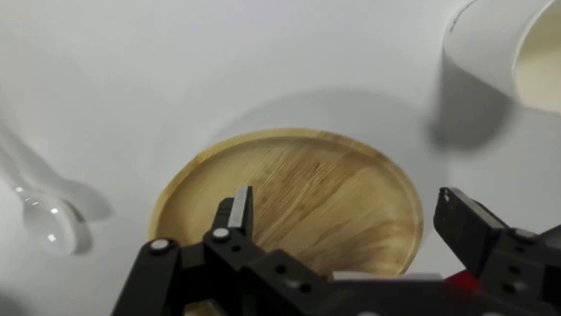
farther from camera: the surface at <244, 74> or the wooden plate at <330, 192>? the wooden plate at <330, 192>
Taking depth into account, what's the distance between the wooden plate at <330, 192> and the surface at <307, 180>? around 27 millimetres
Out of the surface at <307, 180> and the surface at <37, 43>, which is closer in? the surface at <37, 43>
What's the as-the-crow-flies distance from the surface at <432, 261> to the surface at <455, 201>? around 282 millimetres
